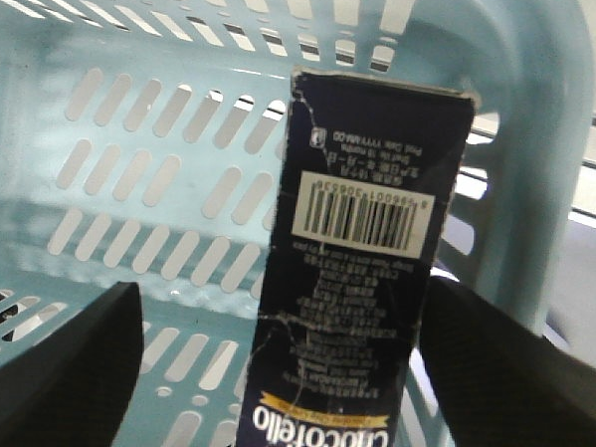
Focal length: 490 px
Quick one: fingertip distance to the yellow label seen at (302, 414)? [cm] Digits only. 2.3
